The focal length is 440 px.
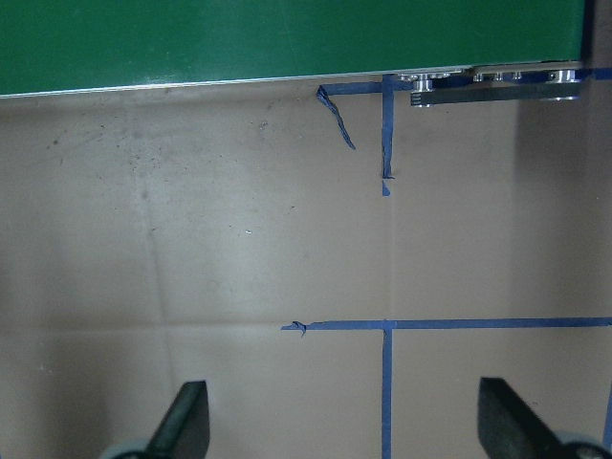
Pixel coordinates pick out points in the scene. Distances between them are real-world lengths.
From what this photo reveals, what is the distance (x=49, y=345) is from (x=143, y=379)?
115 mm

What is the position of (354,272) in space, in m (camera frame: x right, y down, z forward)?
(0.048, 0.044, 0.458)

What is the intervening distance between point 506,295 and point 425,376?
0.123 m

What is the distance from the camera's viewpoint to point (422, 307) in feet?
1.514

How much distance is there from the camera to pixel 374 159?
0.427 meters

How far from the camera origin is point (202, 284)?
0.474m

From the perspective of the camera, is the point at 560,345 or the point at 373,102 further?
the point at 560,345

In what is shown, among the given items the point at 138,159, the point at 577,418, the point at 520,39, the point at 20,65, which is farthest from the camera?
the point at 577,418

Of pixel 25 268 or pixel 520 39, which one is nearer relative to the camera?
pixel 520 39

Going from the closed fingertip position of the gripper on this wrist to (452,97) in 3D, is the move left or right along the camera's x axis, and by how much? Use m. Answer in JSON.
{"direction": "right", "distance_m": 0.104}

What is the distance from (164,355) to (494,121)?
16.56 inches

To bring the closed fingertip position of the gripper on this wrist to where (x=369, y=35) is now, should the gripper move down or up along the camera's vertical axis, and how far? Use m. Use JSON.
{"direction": "up", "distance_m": 0.203}

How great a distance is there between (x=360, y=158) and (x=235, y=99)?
13.1 cm

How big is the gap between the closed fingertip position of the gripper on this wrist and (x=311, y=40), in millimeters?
268

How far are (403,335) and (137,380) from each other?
0.306m

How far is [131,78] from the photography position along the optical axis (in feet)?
1.158

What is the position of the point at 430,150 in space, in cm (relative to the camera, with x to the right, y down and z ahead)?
(11.6, -7.5, 42.0)

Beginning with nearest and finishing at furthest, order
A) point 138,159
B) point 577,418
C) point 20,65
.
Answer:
point 20,65 → point 138,159 → point 577,418

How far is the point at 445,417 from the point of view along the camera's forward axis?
49.2cm

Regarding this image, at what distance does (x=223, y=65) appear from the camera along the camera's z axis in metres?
0.345

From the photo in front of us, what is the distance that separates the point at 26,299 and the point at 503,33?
21.16 inches

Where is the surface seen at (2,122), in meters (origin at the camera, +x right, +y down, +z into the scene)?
(-0.308, -0.108, 0.445)

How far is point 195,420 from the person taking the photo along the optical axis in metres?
0.132

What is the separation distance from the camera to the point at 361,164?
0.429 metres

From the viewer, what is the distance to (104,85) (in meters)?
0.355

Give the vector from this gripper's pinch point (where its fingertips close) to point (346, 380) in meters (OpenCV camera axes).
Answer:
(0.031, 0.108, 0.330)
